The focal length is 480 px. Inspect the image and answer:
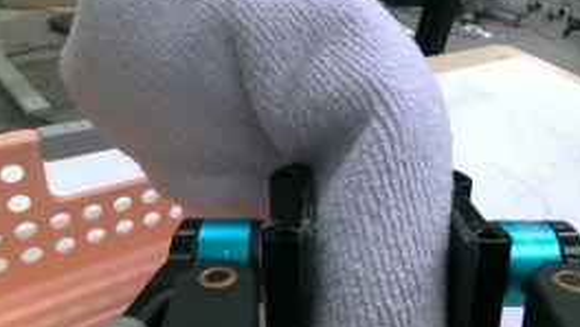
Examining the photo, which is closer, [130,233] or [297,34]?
[297,34]

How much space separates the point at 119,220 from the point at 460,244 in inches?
8.58

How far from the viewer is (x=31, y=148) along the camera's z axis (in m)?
0.219

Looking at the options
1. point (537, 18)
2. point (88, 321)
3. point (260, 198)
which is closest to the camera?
point (260, 198)

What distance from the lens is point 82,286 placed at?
0.824ft

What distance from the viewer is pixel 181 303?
0.215 feet

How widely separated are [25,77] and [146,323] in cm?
191.1

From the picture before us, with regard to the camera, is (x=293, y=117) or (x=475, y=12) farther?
(x=475, y=12)

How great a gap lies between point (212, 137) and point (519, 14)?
13.014 ft

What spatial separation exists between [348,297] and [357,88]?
0.036 metres

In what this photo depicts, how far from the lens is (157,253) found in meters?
0.276

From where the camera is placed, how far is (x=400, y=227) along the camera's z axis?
79mm

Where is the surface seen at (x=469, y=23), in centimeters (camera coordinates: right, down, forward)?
(122.4, -95.8, 320.9)

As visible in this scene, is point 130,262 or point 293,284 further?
point 130,262

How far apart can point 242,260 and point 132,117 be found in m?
0.050

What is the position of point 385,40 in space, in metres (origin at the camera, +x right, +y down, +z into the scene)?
(0.018, -0.023, 0.090)

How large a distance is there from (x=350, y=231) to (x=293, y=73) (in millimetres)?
31

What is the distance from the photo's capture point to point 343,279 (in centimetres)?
7.9

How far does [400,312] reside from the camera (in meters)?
0.076

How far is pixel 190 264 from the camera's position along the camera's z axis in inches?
3.18

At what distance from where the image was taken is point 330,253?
0.081 m

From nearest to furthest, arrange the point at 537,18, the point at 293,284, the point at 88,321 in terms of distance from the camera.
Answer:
the point at 293,284 → the point at 88,321 → the point at 537,18

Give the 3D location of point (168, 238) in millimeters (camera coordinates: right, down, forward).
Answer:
(-71, 44, 282)
